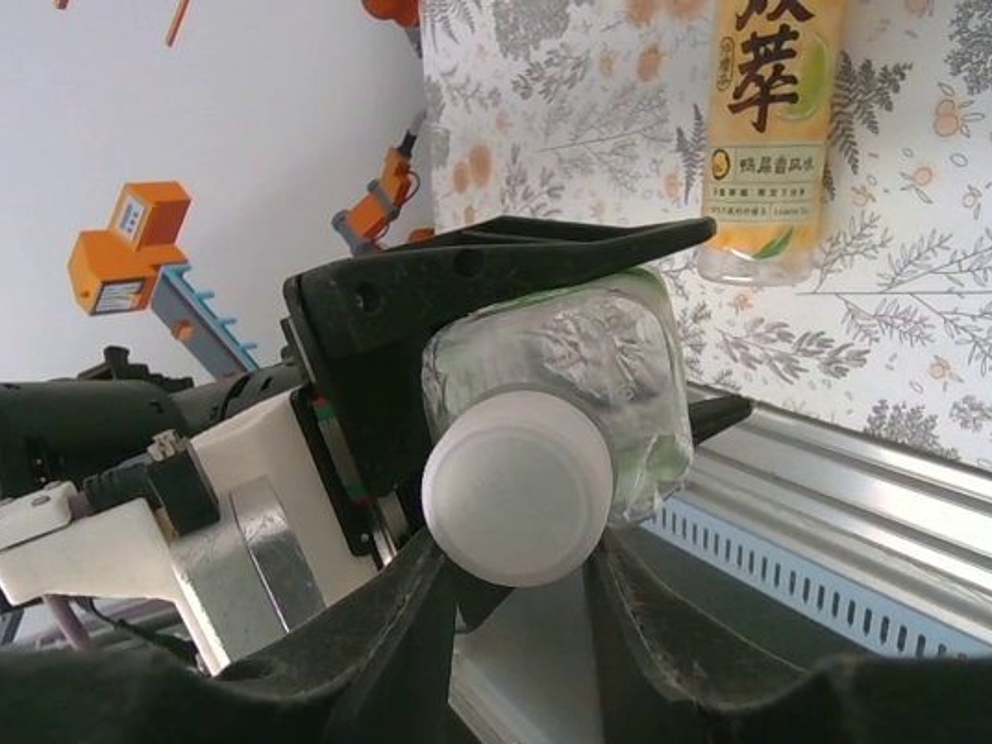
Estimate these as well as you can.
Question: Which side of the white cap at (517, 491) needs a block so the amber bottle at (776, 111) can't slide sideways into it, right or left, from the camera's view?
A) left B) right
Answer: B

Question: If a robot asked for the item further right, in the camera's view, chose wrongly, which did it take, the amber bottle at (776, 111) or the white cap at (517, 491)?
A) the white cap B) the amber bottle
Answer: A

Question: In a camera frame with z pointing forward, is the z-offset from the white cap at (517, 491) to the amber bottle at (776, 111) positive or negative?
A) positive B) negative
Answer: A

